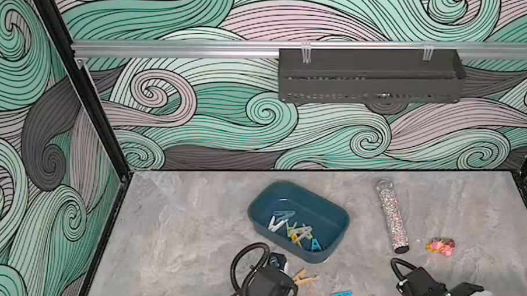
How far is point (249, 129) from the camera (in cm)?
117.0
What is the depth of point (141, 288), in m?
1.00
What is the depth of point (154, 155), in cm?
123.9
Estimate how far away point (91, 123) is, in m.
1.10
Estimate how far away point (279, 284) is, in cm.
67.6
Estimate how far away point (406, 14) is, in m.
0.92
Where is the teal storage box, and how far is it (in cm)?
(302, 222), 111.1 cm
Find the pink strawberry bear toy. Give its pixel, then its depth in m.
(439, 245), 1.036 m
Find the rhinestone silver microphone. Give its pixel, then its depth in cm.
(400, 239), 104.4 cm
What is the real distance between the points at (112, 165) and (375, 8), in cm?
82.6
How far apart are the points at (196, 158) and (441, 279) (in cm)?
74.9
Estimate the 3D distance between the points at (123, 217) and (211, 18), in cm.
56.2
